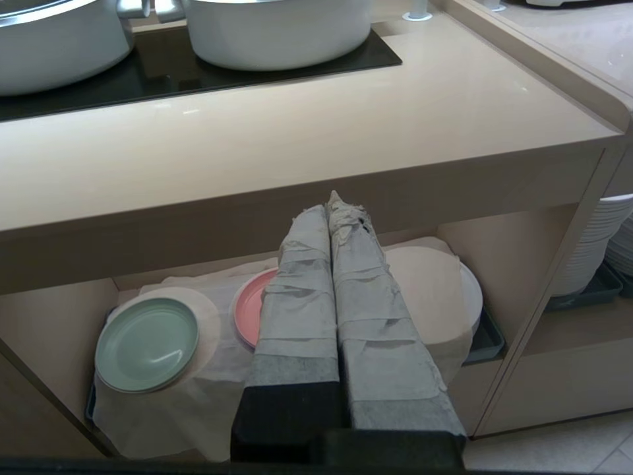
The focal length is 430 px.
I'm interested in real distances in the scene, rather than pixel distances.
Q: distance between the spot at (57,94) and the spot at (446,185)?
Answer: ~61.4 centimeters
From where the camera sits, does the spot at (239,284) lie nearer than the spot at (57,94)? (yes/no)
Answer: No
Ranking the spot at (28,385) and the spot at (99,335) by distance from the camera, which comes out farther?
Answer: The spot at (99,335)
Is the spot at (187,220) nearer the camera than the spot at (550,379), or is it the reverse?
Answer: The spot at (187,220)
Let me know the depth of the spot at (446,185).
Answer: ~47.9 centimeters
